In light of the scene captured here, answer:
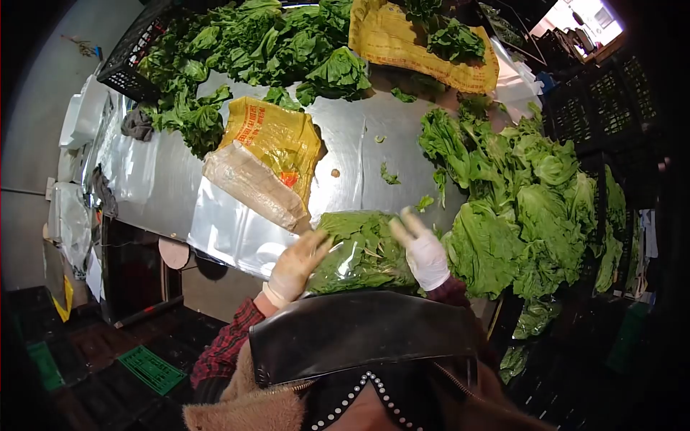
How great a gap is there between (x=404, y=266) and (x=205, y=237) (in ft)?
1.978

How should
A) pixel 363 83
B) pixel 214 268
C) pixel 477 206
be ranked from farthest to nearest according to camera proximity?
pixel 214 268, pixel 363 83, pixel 477 206

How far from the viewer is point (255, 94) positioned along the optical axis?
0.662 meters

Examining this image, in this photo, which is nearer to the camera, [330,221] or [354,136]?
[330,221]

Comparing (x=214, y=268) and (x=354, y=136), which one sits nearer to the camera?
(x=354, y=136)

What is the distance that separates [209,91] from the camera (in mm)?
660

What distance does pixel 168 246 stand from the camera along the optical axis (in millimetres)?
1028

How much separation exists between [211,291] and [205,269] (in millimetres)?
180

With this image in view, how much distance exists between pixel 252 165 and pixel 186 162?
0.315m

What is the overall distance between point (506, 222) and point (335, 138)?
0.548 m

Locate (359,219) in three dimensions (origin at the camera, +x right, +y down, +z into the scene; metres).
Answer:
(0.049, 0.010, 0.472)

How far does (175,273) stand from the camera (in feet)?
4.628

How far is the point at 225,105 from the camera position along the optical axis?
0.669 metres

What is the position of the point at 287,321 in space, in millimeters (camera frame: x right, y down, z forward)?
(-59, 128, 239)

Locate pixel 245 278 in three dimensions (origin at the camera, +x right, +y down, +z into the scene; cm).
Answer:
(-62.7, 43.7, 140.6)

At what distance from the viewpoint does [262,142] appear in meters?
0.621

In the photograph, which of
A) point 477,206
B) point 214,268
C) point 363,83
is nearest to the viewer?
point 477,206

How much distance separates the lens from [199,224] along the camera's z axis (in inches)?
25.03

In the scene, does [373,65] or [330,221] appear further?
[373,65]

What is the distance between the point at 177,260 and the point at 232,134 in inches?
34.23

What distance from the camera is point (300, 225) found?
0.608 metres

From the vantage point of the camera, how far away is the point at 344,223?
0.474 meters

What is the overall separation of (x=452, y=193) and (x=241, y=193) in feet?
1.997
